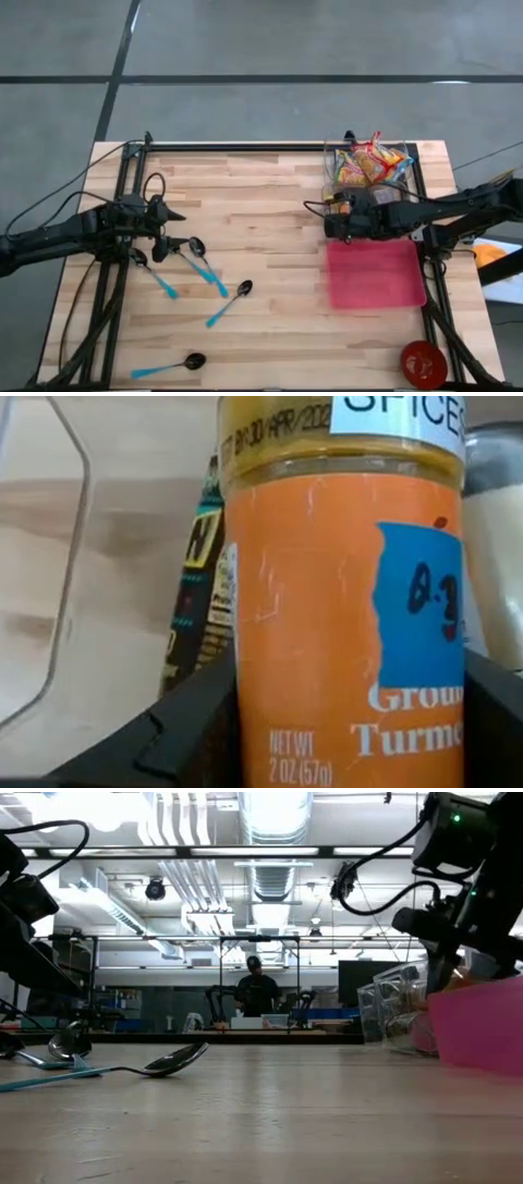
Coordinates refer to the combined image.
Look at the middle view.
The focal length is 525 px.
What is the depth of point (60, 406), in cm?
21.3
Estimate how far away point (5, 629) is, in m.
0.201
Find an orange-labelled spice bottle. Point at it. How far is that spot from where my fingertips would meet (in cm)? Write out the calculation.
Where the fingertips would meet: pixel (351, 673), depth ≈ 10.9 cm
Orange-labelled spice bottle: pixel (343, 603), depth ≈ 7.5 cm
Forward = object depth - fingertip depth = 7.5 - 10.9 = -3.4 cm
Right of the fingertips ≈ -0.4 cm
Down from the fingertips ≈ -1.6 cm
Distance = sqrt(forward^2 + right^2 + down^2) = sqrt((-3.4)^2 + (-0.4)^2 + (-1.6)^2) = 3.8 cm
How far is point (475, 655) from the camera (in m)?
0.101
